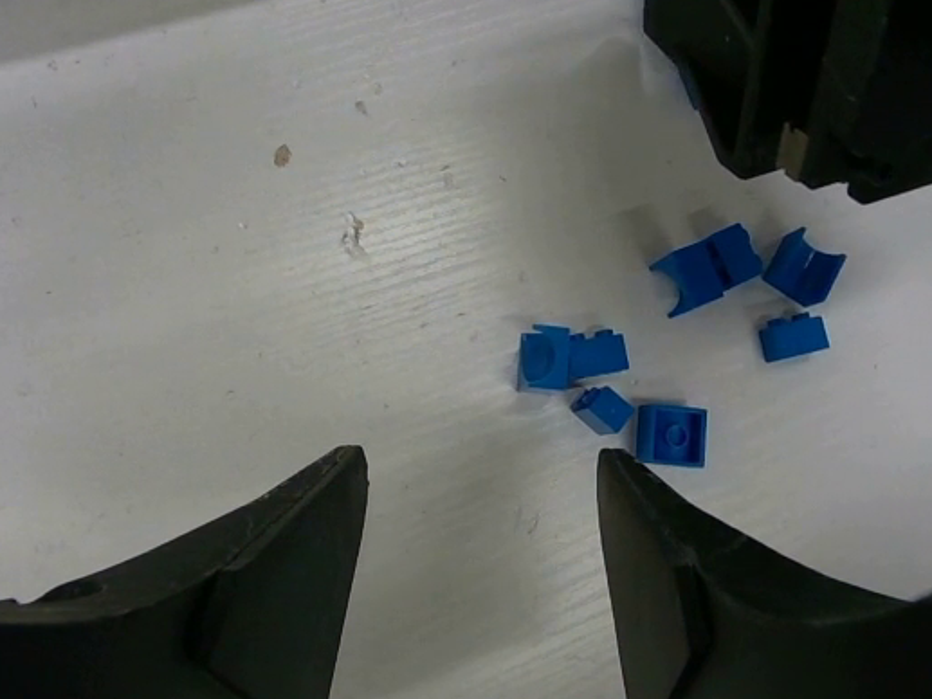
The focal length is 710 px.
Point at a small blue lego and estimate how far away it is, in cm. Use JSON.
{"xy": [671, 431], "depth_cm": 18.6}
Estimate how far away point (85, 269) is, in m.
0.170
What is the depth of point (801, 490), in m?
0.199
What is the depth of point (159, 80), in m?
0.177
